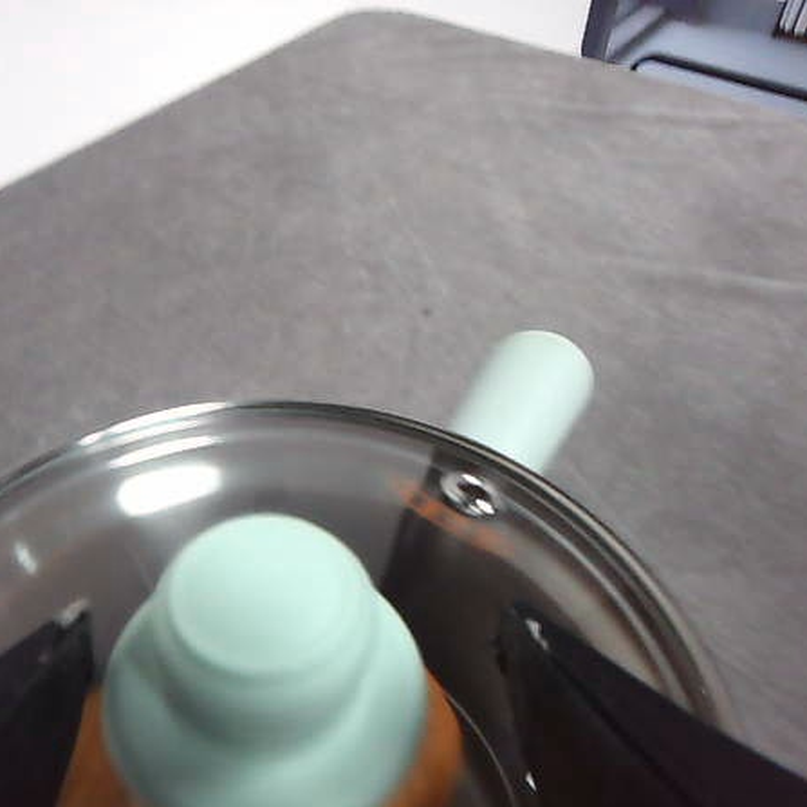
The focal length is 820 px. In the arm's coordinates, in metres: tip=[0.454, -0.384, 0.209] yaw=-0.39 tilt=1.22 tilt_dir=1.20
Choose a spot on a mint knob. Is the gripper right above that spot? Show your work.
Mint knob: at (260, 677)
Going straight down, the gripper lands at: (303, 631)
Error right in the picture ≈ -0.005 m
Error up in the picture ≈ -0.016 m
Picture right, in the arm's axes = (cos(yaw), sin(yaw)) = (cos(-0.39), sin(-0.39)) = (0.925, -0.380)
Picture up, in the arm's axes = (-sin(yaw), cos(yaw)) = (0.380, 0.925)
Move = error right * picture right + error up * picture up = -0.005 * (0.925, -0.380) + (-0.016) * (0.380, 0.925) = (-0.011, -0.013) m
Goal = tip + move = (0.454, -0.384) + (-0.011, -0.013) = (0.443, -0.397) m
Distance to move = sqrt((-0.011)^2 + (-0.013)^2) = 0.017 m
Lined up (within 0.02 m)? 0.017 < 0.02, so yes
